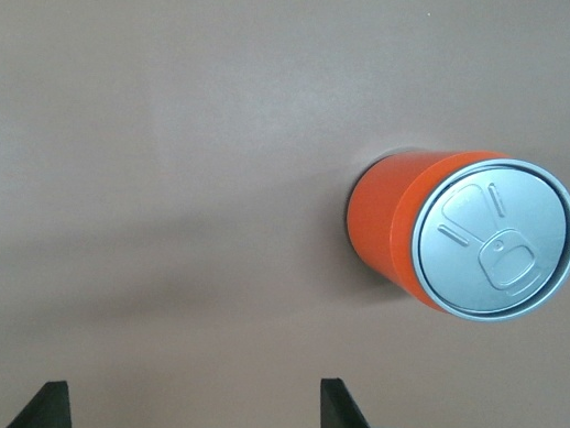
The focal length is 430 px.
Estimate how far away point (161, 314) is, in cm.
65.5
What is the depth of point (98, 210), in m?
0.63
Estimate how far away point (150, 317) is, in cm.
65.5
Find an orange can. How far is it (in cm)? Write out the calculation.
Position in the image: (467, 229)
Edges: (460, 152), (460, 316)
Size in pixels = 316 - 152 = 164 px
Real size: about 17.0 cm
Depth = focal length * real size / size in pixels = 430 * 17.0 / 164 = 44.6 cm
